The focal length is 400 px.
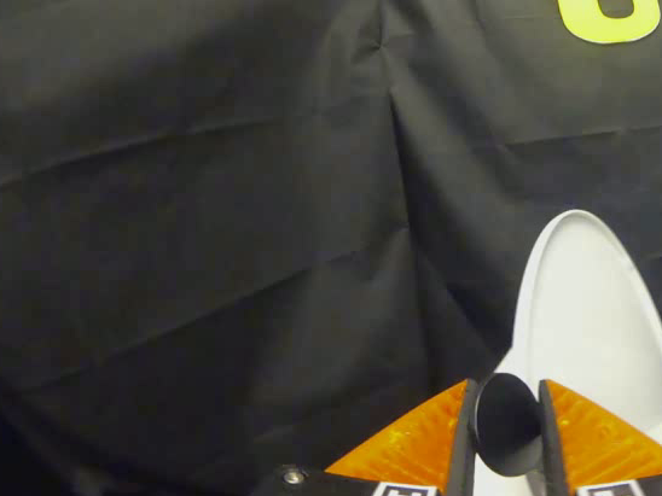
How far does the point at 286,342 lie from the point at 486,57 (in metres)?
0.901

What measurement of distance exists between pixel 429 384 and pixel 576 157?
809 millimetres

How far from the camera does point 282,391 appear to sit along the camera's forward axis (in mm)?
801

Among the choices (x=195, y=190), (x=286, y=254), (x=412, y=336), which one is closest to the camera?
(x=195, y=190)

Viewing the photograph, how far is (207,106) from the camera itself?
2.319ft

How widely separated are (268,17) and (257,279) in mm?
628

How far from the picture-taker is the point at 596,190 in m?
0.784

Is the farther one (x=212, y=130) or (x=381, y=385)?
(x=381, y=385)

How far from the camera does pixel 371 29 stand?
0.912 metres

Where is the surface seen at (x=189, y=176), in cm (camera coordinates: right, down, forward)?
(-27.8, -13.6, 70.1)

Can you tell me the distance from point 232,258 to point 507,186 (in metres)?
0.683

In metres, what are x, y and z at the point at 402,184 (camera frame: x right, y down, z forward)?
(0.181, -0.188, 0.998)

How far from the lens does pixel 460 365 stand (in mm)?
1081

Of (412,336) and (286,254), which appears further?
(412,336)

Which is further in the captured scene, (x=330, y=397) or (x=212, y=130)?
(x=330, y=397)

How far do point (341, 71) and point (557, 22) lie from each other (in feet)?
1.855

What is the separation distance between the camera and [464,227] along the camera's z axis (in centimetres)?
95.8

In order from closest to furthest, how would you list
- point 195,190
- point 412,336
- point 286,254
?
point 195,190, point 286,254, point 412,336

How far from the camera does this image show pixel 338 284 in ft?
2.932

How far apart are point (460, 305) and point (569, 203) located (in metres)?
0.448

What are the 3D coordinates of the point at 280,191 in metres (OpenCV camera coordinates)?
(-0.109, -0.127, 0.814)

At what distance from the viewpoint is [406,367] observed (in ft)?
3.241

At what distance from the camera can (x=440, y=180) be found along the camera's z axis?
3.112 feet
